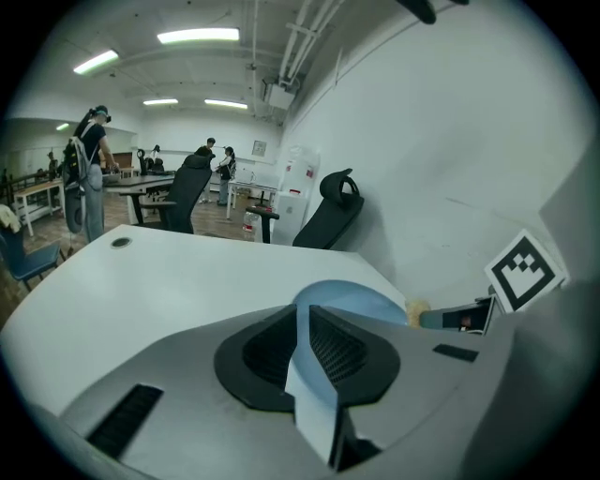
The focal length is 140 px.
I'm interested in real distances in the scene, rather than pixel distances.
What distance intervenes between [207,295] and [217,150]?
5.64 m

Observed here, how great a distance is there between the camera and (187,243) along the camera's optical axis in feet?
1.05

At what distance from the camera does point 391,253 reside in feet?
1.62

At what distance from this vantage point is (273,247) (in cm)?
42.9

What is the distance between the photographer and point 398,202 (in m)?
0.48

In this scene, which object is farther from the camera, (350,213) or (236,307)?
(350,213)

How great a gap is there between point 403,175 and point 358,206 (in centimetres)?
23.5

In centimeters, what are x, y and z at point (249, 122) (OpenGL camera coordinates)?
(-193.5, 413.7, -403.4)

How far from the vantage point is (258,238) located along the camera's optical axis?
188.1 centimetres

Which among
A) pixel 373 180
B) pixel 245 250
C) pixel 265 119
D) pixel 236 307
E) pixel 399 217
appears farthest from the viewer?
pixel 265 119

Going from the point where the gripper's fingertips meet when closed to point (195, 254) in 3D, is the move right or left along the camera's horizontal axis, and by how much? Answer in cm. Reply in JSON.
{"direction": "left", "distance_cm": 27.0}

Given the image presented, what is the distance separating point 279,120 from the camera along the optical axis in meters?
4.18

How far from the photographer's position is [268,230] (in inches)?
40.46

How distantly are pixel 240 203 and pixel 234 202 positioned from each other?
0.51 metres

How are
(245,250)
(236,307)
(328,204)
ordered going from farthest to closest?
(328,204) → (245,250) → (236,307)

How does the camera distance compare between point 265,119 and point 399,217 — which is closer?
point 399,217

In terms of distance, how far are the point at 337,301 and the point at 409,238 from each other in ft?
1.19

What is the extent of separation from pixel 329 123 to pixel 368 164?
2.729 ft

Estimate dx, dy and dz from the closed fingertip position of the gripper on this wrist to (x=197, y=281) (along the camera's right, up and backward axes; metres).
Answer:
(-0.212, -0.029, -0.117)

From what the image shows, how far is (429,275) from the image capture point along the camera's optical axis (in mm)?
344

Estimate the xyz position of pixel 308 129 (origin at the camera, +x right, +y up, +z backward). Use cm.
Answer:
(6.3, 148.9, -166.6)

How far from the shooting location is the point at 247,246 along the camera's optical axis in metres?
0.40

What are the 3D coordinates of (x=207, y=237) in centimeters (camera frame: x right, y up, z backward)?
(-28.9, 0.2, -37.7)

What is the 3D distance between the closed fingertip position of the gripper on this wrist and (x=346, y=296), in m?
0.21

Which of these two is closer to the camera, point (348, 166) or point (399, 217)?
point (399, 217)

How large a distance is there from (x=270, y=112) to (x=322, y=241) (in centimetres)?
518.7

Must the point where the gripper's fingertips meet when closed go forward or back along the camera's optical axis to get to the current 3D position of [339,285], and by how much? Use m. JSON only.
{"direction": "forward", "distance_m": 0.182}
